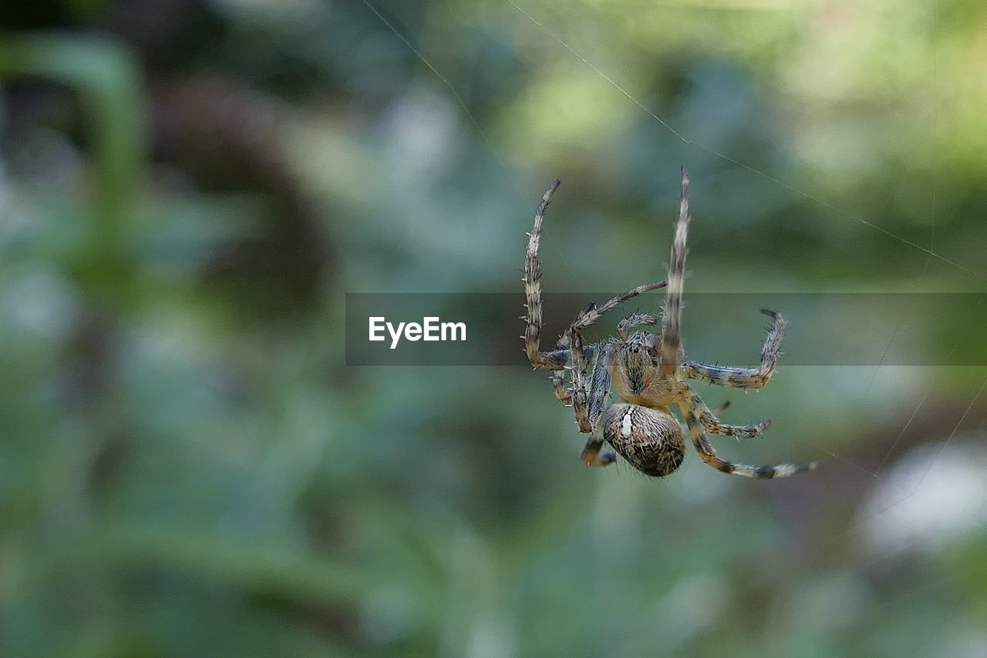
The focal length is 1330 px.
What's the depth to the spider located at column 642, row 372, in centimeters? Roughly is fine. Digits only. 12
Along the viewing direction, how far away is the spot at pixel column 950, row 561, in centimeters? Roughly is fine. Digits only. 17
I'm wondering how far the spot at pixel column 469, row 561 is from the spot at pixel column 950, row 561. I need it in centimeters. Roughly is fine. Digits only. 6
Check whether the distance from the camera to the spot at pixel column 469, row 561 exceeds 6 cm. yes
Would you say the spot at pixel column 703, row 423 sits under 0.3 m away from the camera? yes
